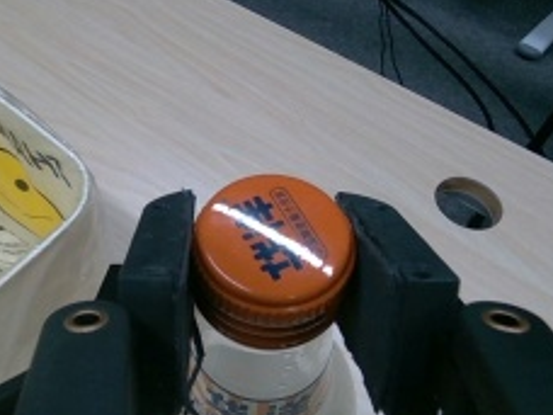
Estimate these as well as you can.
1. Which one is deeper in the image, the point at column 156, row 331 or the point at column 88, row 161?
point at column 88, row 161
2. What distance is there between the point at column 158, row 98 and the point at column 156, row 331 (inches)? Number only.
15.6
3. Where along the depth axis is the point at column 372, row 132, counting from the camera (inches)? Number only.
17.6
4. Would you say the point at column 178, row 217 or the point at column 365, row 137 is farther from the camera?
point at column 365, row 137
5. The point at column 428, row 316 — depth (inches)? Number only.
3.0
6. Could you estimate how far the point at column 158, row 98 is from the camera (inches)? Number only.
17.5
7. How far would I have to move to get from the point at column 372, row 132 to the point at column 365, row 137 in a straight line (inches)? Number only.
0.3
